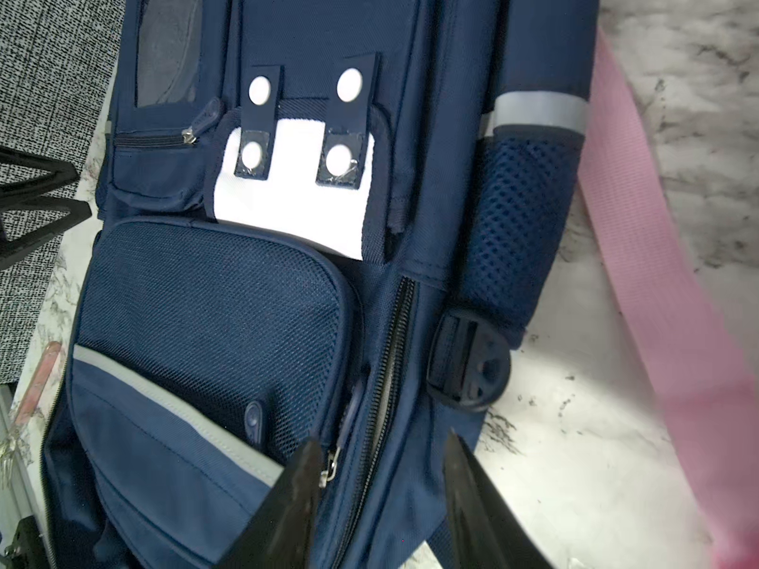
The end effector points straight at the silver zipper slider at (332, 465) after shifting 2.2 centimeters to the left and 3.4 centimeters down.
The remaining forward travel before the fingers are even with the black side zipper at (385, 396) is 3.0 centimeters.
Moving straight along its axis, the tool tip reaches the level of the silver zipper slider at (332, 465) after 2.2 centimeters.
